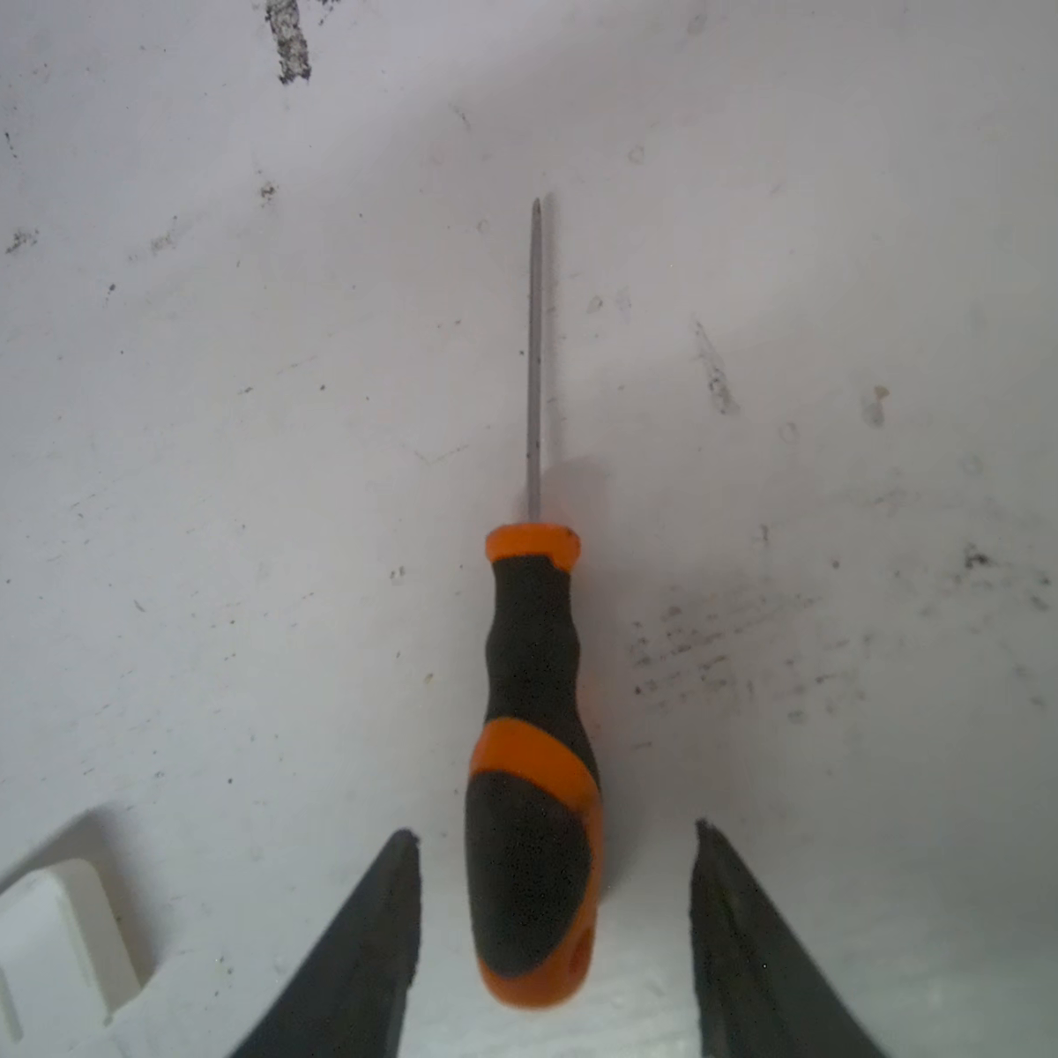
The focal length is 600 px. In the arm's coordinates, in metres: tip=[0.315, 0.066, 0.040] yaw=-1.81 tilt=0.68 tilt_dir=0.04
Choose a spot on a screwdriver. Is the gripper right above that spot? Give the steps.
Screwdriver: at (532, 732)
Going straight down, the gripper lands at: (559, 847)
Gap right in the image ≈ -0.005 m
Gap up in the image ≈ 0.017 m
Image right, in the arm's axes = (cos(yaw), sin(yaw)) = (cos(-1.81), sin(-1.81)) = (-0.237, -0.972)
Image up, in the arm's axes = (-sin(yaw), cos(yaw)) = (0.972, -0.237)
Move = gap right · image right + gap up · image up = -0.005 · (-0.237, -0.972) + 0.017 · (0.972, -0.237) = (0.018, 0.001) m
Goal = tip + move = (0.315, 0.066) + (0.018, 0.001) = (0.333, 0.067) m
Distance to move = √(0.018² + 0.001²) = 0.018 m
Lined up (within 0.02 m)? 0.018 < 0.02, so yes
